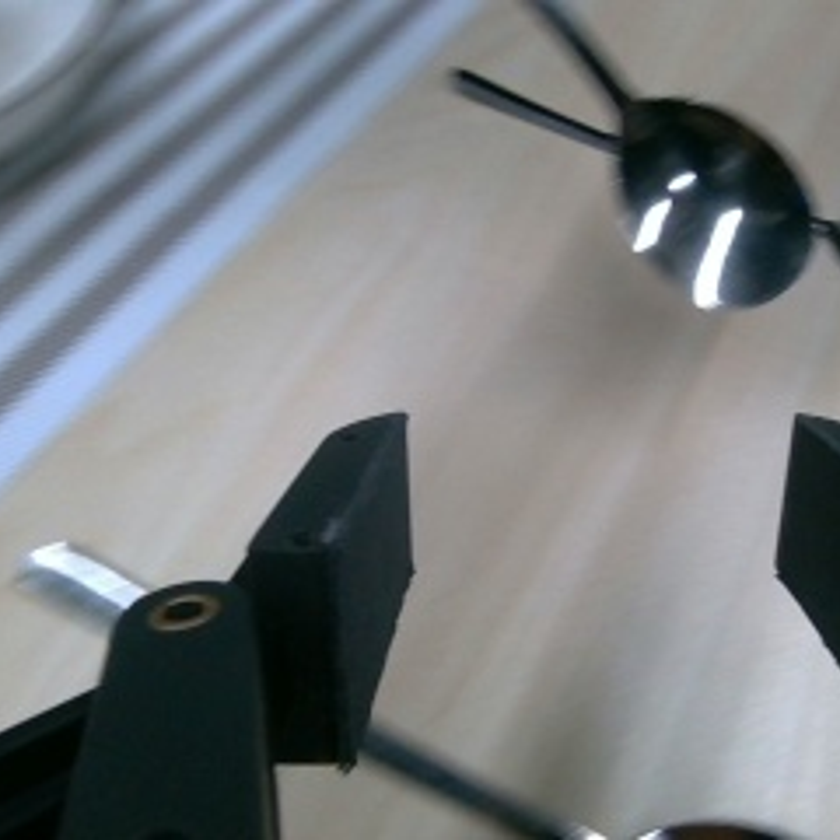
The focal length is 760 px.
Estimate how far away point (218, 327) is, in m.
0.201
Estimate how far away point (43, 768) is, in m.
0.062
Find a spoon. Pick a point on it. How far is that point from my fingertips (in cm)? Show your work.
Where the fingertips would meet: pixel (601, 463), depth ~ 11.2 cm
Spoon: pixel (719, 222), depth ~ 15.6 cm
Forward = object depth - fingertip depth = 15.6 - 11.2 = 4.4 cm
Right of the fingertips ~ 2.9 cm
Down from the fingertips ~ -4.7 cm
Distance = sqrt(forward**2 + right**2 + down**2) = sqrt(4.4**2 + 2.9**2 + (-4.7)**2) = 7.1 cm
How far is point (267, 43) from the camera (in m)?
0.265
